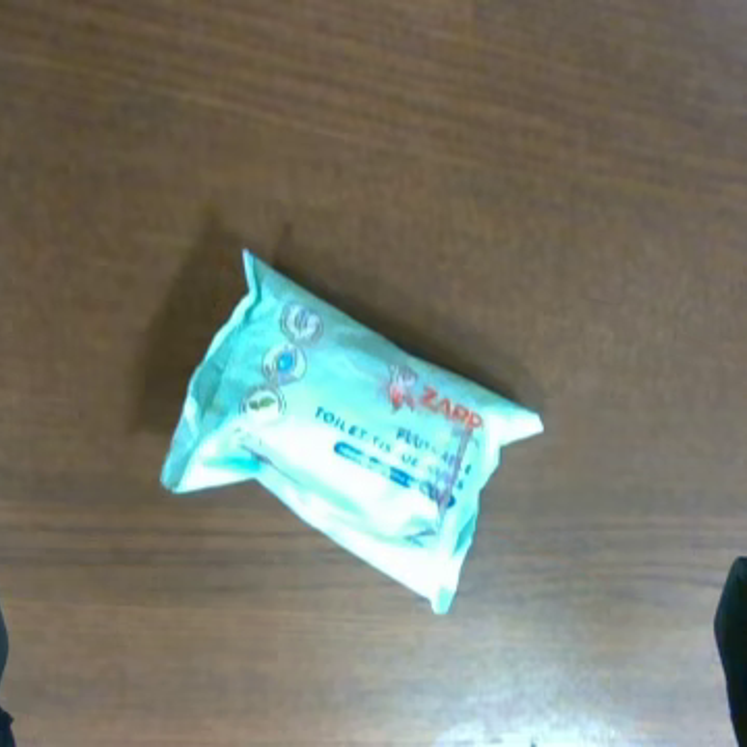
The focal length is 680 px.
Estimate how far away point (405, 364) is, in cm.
23.3
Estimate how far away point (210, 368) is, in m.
0.218
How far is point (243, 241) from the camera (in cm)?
24.0
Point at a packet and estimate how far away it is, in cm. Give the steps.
Location: (324, 416)
Edges: (200, 365), (478, 509)
Span in pixels = sqrt((478 - 200)^2 + (509 - 365)^2) = 313 px
Actual span ≈ 10.8 cm
Depth = focal length * actual span / span in pixels = 680 * 10.8 / 313 = 23.5 cm
